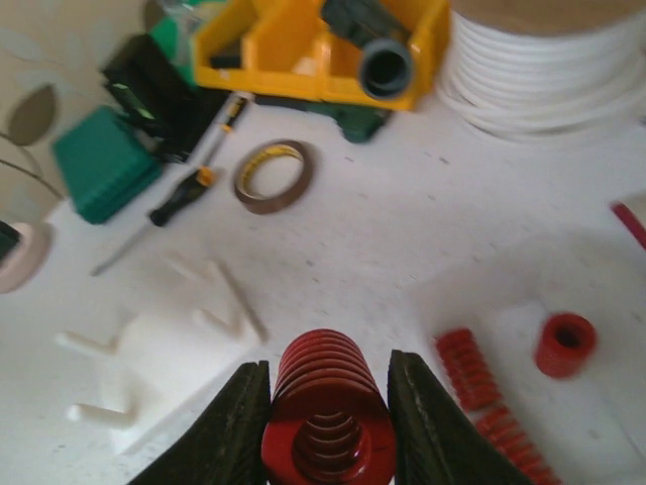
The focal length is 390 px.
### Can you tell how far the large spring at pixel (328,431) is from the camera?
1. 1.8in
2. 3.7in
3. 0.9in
2.

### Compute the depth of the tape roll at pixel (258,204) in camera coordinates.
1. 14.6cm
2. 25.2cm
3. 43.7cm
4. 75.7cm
3.

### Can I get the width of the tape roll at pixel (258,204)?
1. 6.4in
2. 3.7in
2.

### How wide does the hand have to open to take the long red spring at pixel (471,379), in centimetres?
2.6cm

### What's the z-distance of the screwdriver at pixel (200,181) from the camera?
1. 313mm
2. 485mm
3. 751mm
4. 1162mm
2.

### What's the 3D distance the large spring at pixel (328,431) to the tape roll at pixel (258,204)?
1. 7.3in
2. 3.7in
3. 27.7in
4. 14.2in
4.

